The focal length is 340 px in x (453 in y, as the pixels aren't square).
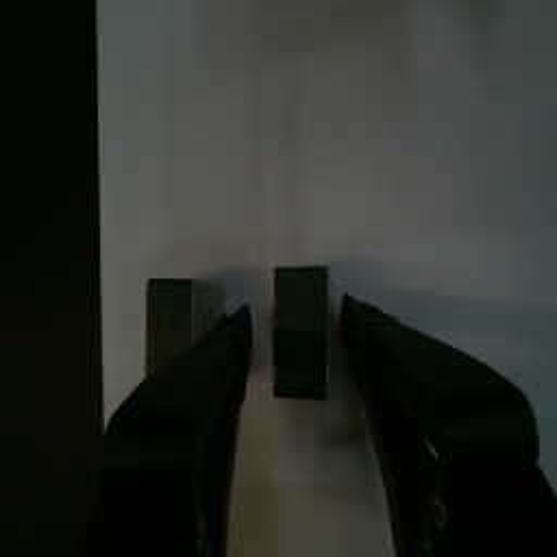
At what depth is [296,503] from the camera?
149 millimetres

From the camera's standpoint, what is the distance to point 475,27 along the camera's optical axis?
0.475 ft

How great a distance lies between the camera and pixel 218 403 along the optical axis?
9.1cm

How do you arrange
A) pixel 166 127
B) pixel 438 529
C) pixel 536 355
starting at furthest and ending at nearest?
pixel 166 127
pixel 536 355
pixel 438 529

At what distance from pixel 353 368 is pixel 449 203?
6.7cm

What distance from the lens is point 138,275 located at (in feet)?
0.549

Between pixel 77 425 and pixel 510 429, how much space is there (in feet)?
0.601

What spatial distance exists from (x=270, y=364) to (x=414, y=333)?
68 mm

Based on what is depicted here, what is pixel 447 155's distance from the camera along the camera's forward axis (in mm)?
145

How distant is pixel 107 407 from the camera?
167mm

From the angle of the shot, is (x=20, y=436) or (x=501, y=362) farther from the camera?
(x=20, y=436)

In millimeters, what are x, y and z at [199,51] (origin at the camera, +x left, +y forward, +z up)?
(40, 167, 84)

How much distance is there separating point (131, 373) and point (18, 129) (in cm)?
11.7

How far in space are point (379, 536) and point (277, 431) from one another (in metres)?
0.054

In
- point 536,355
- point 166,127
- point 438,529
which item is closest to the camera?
point 438,529

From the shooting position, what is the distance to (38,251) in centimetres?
17.7

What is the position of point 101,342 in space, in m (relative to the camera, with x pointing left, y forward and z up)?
(0.089, 0.168, -0.024)

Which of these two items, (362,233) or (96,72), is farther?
(96,72)

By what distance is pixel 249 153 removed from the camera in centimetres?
16.0

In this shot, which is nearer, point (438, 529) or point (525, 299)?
point (438, 529)

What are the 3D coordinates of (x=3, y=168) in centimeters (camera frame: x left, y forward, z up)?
(15.1, 18.3, 4.5)

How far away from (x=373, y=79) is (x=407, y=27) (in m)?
0.023

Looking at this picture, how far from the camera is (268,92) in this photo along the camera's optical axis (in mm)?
160
